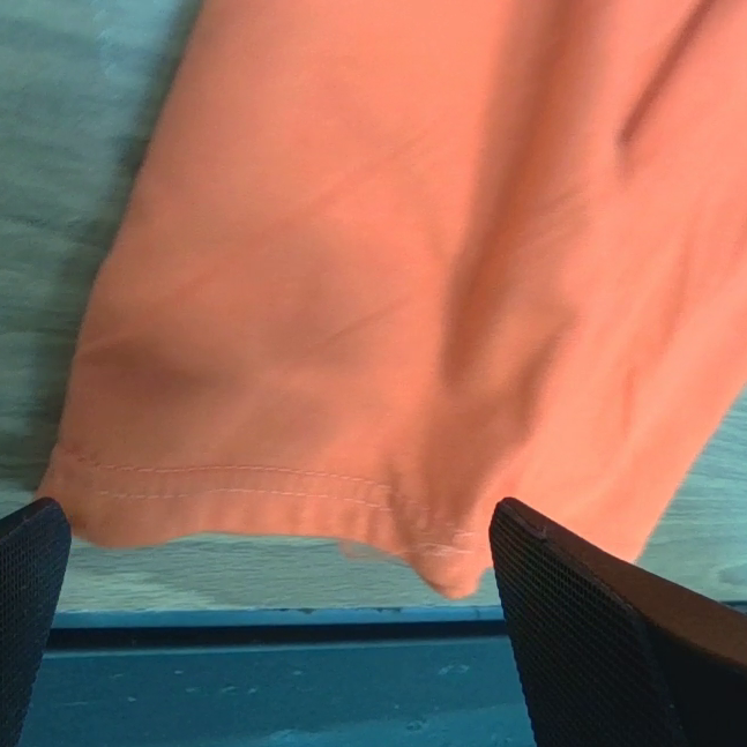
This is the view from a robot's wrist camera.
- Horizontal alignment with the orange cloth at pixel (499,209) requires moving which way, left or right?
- Right
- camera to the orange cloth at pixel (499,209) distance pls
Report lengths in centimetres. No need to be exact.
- ~17 cm
